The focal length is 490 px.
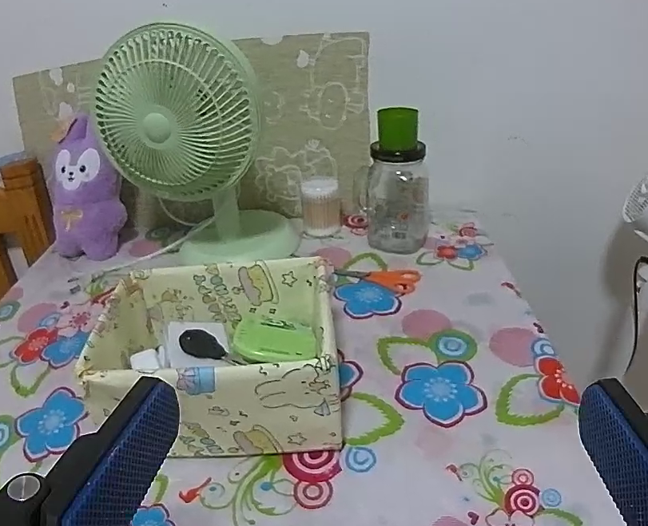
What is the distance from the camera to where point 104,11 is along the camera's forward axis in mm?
632

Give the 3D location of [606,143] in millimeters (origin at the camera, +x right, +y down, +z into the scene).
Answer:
(473, -202, 715)

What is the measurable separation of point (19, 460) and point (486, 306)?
515mm

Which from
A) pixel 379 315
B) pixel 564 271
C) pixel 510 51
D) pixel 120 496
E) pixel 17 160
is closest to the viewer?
pixel 120 496

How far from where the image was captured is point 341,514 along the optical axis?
1.060 ft

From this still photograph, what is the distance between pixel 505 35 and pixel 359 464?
62.0 centimetres

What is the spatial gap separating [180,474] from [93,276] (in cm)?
39.3

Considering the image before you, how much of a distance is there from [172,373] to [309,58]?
516 millimetres

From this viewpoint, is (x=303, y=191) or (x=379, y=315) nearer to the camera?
(x=379, y=315)

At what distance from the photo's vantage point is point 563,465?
33.1cm

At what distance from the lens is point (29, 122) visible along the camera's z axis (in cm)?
71.4

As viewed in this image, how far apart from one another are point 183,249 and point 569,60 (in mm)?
652

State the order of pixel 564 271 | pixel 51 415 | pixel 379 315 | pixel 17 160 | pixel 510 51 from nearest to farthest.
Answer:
1. pixel 51 415
2. pixel 379 315
3. pixel 510 51
4. pixel 17 160
5. pixel 564 271

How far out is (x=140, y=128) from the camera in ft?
1.665

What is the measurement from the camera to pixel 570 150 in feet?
2.380

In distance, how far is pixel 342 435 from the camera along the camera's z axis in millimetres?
392

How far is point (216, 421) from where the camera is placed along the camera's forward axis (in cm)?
34.7

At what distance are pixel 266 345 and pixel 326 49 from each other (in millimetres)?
461

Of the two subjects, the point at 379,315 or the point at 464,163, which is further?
the point at 464,163

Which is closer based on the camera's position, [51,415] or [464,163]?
[51,415]

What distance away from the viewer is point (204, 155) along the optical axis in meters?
0.520

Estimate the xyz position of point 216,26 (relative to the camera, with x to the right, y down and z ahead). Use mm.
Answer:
(-165, -342, 651)

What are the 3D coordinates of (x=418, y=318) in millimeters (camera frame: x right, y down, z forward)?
(102, 60, 527)
